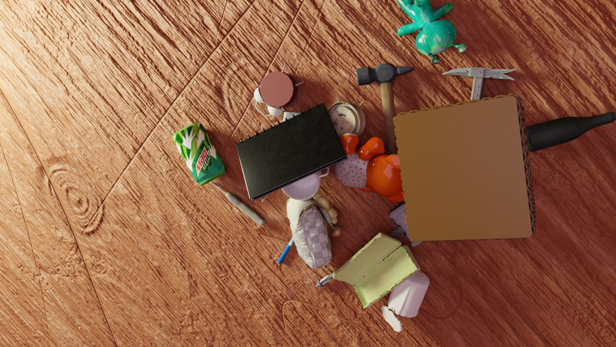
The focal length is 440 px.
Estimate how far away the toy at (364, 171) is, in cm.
99.4
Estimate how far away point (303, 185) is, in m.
0.997
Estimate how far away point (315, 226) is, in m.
1.015
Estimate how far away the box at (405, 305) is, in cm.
105.8
